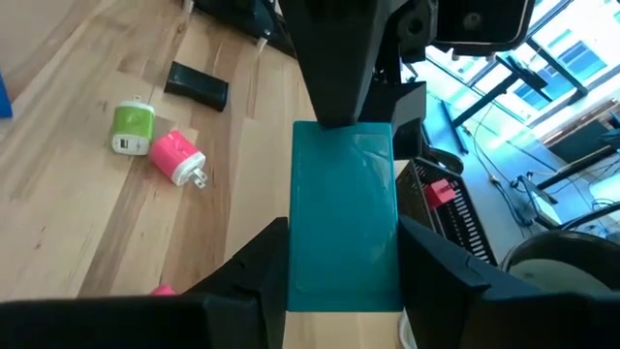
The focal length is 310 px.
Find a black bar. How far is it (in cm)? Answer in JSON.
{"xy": [500, 88], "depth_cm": 280.7}
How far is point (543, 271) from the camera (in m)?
0.269
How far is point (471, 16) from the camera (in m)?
0.157
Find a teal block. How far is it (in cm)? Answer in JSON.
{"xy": [343, 253], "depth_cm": 8.8}
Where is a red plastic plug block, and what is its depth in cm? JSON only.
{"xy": [440, 194], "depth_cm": 39.8}
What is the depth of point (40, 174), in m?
0.215
